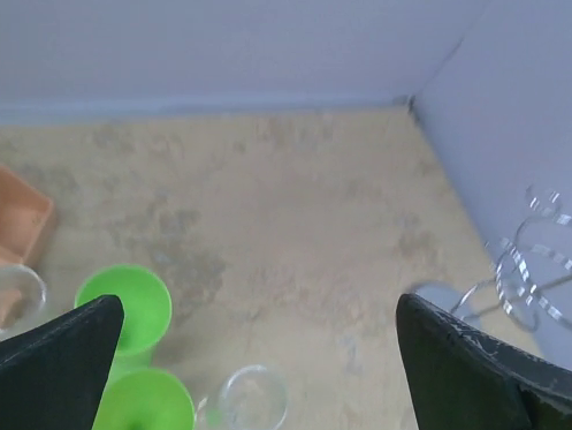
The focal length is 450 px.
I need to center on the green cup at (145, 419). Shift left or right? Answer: Left
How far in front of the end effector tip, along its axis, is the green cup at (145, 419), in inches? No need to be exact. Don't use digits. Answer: Three inches
